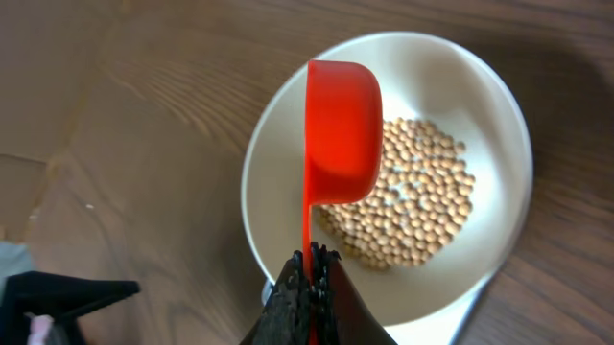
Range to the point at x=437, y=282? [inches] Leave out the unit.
6.7
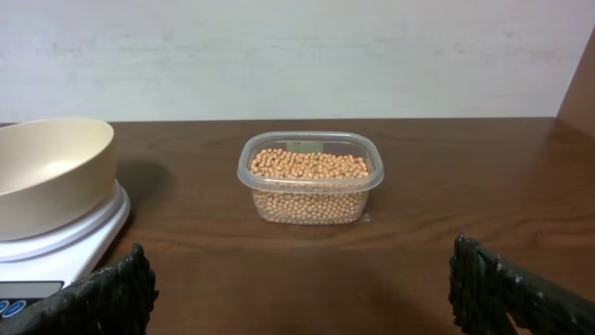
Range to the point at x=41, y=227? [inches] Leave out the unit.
10.6
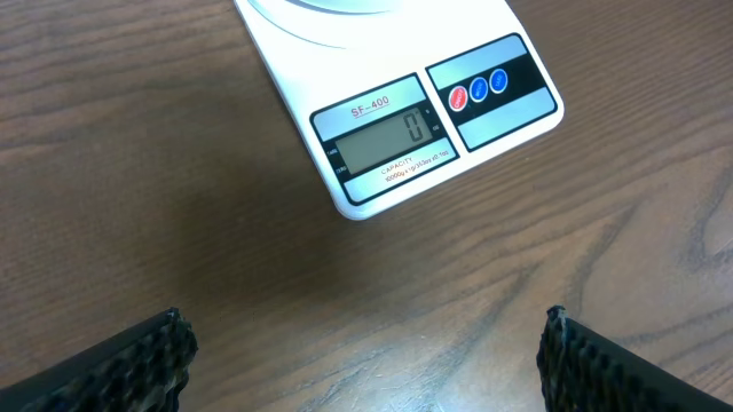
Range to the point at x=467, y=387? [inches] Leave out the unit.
7.5
